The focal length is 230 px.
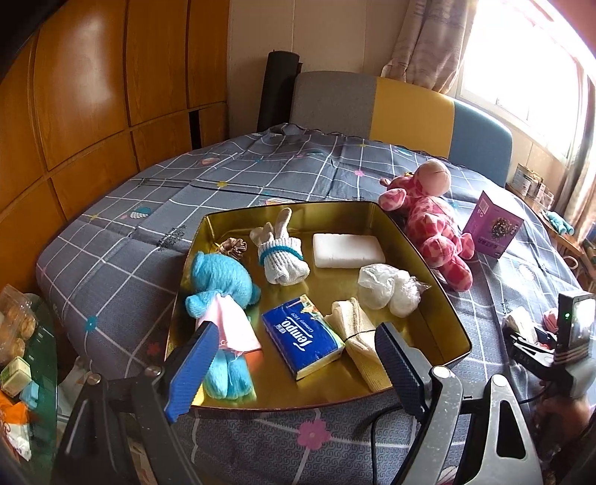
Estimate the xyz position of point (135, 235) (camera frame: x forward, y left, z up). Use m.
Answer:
(0.362, 0.309, 0.048)

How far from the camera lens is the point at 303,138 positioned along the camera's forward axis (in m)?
0.809

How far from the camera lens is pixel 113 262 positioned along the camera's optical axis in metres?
0.305

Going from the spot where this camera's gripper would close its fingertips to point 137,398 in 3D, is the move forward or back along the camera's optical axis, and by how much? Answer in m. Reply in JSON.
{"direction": "back", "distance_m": 0.079}

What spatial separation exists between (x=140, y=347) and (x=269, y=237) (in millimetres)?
212

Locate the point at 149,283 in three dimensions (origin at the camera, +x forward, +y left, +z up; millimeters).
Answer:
(282, 211, -33)

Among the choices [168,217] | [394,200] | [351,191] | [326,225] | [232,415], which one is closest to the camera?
[232,415]

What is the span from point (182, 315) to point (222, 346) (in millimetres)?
64

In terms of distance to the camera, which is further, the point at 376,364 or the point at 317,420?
the point at 376,364

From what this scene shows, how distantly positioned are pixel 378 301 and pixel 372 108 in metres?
0.931

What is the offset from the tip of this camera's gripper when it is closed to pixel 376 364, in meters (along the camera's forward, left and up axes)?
(0.061, -0.076, -0.064)

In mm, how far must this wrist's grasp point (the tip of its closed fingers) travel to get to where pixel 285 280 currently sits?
128

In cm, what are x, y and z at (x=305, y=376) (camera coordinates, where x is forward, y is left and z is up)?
(20.0, -0.9, -11.2)

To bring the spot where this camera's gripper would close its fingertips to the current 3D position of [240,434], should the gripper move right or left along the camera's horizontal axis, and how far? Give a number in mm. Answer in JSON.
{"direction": "left", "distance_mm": 49}

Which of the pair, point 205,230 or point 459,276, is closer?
point 459,276

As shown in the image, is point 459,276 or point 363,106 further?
point 363,106

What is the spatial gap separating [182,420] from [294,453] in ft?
0.355

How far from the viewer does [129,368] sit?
7.27 inches

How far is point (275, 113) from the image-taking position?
3.209ft

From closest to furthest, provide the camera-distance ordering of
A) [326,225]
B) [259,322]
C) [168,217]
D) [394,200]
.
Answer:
[259,322] < [394,200] < [326,225] < [168,217]

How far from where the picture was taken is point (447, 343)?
0.636ft

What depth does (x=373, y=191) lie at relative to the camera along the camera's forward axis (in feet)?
1.672

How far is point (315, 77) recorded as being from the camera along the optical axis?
2.654ft

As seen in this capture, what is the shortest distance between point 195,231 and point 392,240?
1.070ft

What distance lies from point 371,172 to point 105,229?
2.326 ft

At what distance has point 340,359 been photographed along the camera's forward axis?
0.702ft

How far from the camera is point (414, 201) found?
35.5 cm
